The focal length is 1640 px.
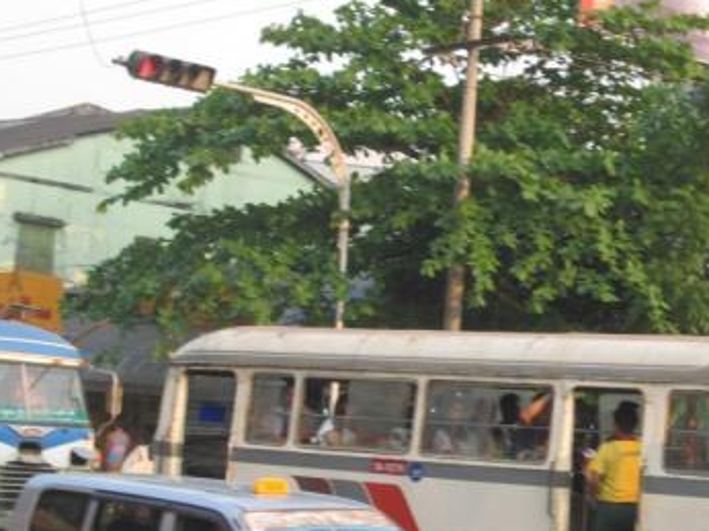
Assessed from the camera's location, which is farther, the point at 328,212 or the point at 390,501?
the point at 328,212

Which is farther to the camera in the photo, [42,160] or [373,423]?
[42,160]

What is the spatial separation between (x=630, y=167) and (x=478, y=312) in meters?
3.26

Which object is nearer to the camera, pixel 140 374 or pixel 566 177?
pixel 566 177

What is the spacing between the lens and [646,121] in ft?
72.1

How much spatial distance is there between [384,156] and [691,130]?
4.66 metres

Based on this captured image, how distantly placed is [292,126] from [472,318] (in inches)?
158

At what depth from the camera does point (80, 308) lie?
79.4ft

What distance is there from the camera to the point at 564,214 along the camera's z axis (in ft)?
70.2

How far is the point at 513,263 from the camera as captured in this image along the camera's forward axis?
2183 centimetres

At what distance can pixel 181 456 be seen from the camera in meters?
15.7

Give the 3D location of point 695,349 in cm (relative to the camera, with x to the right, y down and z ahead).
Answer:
(260, 64, 1239)

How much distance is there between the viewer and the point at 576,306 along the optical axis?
22983 mm

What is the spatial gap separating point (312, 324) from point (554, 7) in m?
5.86

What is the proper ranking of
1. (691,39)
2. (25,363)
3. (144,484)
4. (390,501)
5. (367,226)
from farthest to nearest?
(691,39) → (367,226) → (25,363) → (390,501) → (144,484)

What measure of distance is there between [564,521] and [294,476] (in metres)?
2.85

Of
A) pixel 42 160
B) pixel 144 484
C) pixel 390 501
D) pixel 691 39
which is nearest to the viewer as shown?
pixel 144 484

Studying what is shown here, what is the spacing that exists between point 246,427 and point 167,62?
510cm

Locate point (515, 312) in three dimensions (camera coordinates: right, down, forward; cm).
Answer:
(229, 67, 2321)

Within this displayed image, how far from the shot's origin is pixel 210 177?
73.2 feet

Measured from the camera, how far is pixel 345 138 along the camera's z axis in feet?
74.0

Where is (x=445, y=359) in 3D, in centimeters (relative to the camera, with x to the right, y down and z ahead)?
(76, 78, 1361)

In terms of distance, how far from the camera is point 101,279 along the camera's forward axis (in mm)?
24234
